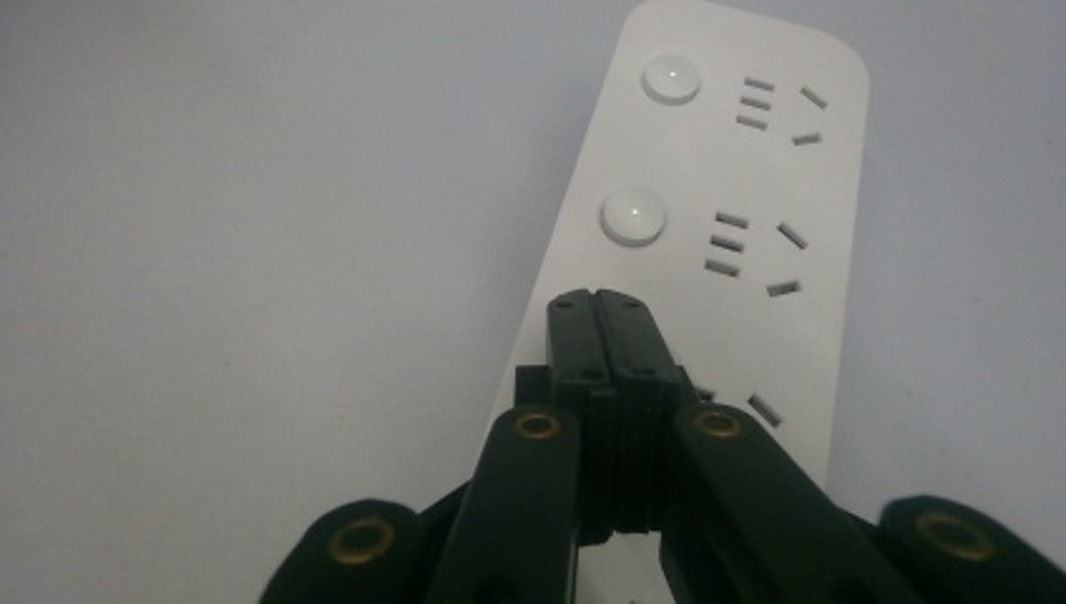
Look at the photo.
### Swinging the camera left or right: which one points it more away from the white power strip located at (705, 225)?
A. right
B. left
B.

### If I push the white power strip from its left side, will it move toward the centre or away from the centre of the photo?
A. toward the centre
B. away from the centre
B.

